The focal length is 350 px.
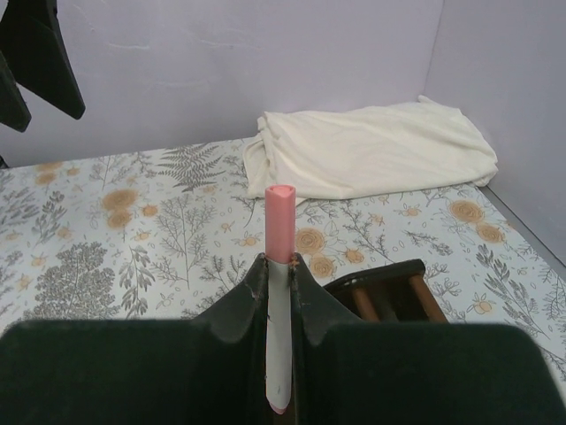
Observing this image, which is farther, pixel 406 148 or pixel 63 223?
pixel 406 148

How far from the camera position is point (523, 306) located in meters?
0.329

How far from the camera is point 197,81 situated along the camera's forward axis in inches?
21.39

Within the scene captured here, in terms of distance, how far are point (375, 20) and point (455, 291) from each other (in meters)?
0.420

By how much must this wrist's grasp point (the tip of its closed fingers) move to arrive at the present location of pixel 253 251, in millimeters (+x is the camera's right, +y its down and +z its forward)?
(-33, 20, 245)

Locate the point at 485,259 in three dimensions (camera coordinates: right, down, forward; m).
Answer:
(0.219, 0.047, 0.372)

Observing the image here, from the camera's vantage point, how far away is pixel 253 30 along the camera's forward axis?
510mm

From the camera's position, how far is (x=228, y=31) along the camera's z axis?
505 mm

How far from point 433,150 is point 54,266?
0.506 m

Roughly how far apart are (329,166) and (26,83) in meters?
0.338

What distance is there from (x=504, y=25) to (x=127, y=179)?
54.1cm

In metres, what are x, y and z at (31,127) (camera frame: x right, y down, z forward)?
(-0.401, -0.141, 0.547)

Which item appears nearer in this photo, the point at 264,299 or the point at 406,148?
the point at 264,299

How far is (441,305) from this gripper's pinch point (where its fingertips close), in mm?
249

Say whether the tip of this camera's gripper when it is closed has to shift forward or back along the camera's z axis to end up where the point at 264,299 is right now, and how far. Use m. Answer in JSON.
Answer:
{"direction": "back", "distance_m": 0.054}

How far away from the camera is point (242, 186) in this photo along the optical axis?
48.1 cm

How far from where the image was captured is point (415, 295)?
0.192 metres

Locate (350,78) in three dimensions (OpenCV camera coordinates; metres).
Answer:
(0.113, -0.232, 0.582)

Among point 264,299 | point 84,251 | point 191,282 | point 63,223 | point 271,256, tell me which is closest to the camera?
point 264,299

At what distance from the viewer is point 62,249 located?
0.408 m

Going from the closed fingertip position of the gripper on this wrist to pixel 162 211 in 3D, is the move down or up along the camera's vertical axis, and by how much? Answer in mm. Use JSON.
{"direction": "up", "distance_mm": 26}

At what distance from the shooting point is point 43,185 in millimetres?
502

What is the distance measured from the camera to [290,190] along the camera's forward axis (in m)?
0.137

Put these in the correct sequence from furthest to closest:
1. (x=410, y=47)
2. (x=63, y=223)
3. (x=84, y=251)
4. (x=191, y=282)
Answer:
1. (x=410, y=47)
2. (x=63, y=223)
3. (x=84, y=251)
4. (x=191, y=282)

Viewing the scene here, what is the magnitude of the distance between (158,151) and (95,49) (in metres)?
0.165

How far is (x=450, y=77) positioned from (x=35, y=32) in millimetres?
536
